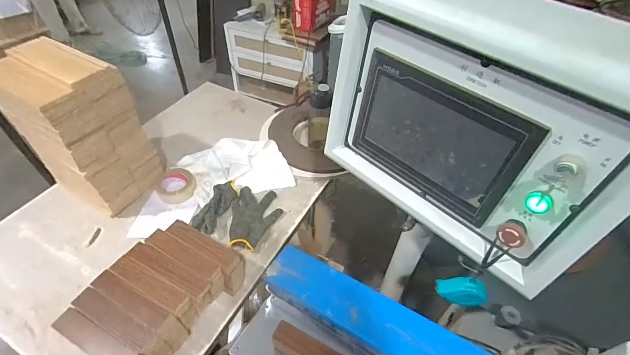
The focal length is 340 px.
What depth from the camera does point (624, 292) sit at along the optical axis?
799 mm

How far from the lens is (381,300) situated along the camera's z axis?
0.652 m

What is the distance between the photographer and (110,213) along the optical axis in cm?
93.8

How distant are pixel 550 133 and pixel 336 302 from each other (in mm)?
463

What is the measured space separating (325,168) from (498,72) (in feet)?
2.181

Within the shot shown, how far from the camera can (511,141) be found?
1.448ft

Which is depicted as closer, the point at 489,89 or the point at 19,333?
the point at 489,89

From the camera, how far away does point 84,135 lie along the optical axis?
2.517 feet

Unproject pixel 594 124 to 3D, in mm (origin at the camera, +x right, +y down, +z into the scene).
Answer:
(307, -58, 371)

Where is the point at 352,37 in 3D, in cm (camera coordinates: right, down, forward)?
(5.8, -22.0, 53.3)

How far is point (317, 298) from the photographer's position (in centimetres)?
66.8

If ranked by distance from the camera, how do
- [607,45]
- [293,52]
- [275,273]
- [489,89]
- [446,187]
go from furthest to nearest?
1. [293,52]
2. [275,273]
3. [446,187]
4. [489,89]
5. [607,45]

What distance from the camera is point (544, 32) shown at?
1.141 feet

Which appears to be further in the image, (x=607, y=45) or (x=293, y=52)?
(x=293, y=52)

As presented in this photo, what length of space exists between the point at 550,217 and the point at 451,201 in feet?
0.436

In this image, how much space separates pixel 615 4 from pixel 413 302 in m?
1.779

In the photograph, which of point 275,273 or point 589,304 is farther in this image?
point 589,304

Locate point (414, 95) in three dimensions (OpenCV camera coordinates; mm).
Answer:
(152, -124, 515)

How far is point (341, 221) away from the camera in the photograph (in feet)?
6.037

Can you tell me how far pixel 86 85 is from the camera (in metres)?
0.726

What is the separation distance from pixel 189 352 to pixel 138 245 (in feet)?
0.814

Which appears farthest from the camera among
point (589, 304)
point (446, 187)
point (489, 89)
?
point (589, 304)

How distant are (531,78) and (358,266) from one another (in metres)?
1.510
